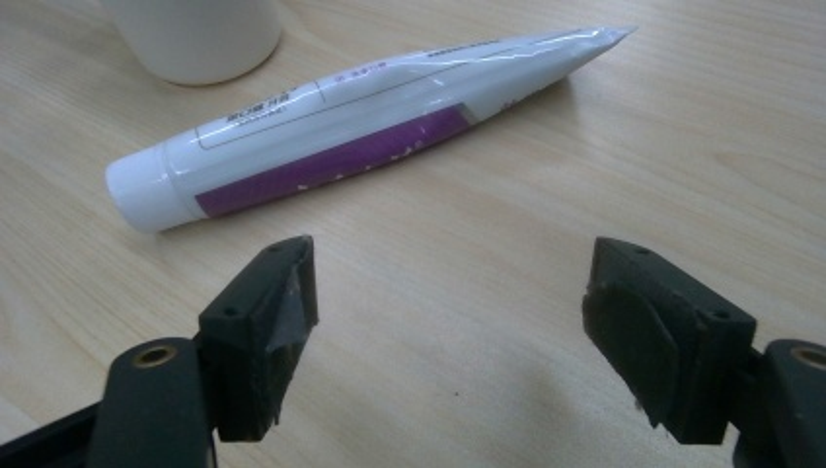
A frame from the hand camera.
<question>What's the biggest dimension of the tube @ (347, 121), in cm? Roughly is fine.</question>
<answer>Roughly 19 cm.</answer>
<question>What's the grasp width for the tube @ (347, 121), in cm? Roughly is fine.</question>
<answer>Roughly 3 cm.</answer>
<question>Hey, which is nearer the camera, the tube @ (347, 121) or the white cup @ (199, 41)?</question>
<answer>The tube.</answer>
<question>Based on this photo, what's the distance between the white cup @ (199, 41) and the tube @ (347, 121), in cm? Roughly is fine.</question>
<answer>Roughly 8 cm.</answer>
